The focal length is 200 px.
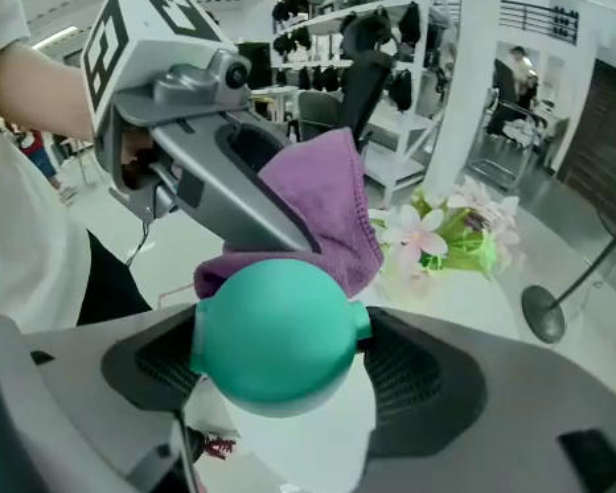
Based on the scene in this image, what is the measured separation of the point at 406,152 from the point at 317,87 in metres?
1.051

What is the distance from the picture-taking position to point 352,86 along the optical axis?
1.541 feet

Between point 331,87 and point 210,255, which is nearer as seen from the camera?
point 210,255

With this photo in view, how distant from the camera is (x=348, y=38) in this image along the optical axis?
421 millimetres

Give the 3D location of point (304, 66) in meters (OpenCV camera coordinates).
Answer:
(0.011, -1.963, 1.680)

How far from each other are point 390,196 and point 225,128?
1.640 meters

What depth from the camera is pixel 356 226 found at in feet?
0.344

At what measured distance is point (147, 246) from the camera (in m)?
1.294

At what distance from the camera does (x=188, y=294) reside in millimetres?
1088

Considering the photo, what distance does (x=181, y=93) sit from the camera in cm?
7.1

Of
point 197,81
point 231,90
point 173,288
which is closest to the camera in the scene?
point 197,81

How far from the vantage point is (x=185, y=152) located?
0.073 meters

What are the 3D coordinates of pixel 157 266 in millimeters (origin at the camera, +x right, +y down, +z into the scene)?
(-1031, 175, 1191)

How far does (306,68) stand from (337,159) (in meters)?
2.462

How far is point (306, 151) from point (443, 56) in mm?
1581

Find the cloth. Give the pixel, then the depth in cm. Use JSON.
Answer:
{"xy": [324, 202], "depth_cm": 10.4}

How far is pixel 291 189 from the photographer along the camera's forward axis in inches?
4.13

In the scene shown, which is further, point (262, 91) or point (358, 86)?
point (262, 91)
